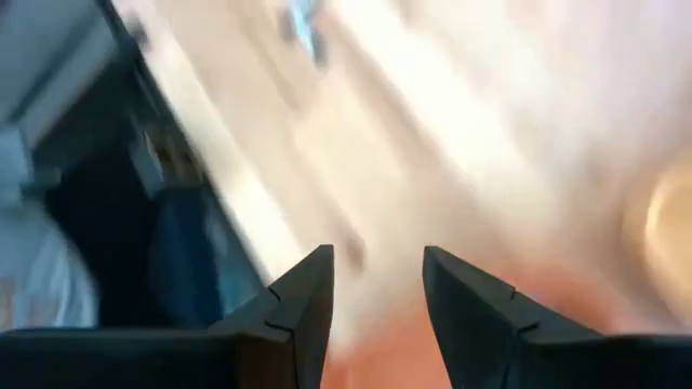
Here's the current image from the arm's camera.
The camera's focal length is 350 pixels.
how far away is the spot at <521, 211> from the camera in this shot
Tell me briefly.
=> From where the picture was taken, the spot at <521, 211> is about 235 mm away.
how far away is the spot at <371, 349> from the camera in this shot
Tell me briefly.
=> From where the picture was taken, the spot at <371, 349> is about 273 mm away.
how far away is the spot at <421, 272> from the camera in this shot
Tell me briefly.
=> From where the picture was taken, the spot at <421, 272> is about 260 mm away.
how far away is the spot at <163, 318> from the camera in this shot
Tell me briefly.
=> From where the picture was taken, the spot at <163, 318> is about 357 mm away.
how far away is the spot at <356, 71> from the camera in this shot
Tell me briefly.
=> From where the picture was taken, the spot at <356, 71> is about 279 mm away.
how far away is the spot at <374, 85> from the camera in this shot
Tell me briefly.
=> From where the picture was taken, the spot at <374, 85> is about 274 mm away.
